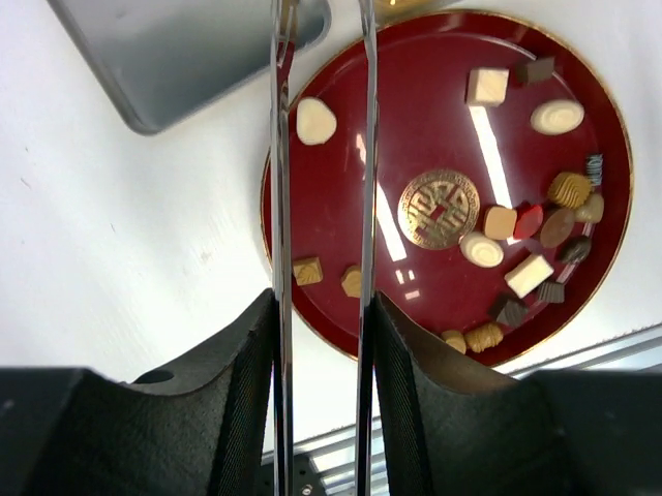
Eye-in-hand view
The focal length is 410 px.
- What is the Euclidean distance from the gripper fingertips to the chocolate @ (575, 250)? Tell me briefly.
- Measured at the fingertips, my distance to the chocolate @ (575, 250) is 295 millimeters.
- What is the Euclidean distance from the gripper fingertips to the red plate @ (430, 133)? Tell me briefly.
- Measured at the fingertips, my distance to the red plate @ (430, 133) is 233 millimeters.
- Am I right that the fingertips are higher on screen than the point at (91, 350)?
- Yes.
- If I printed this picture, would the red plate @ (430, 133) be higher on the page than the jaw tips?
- Yes.
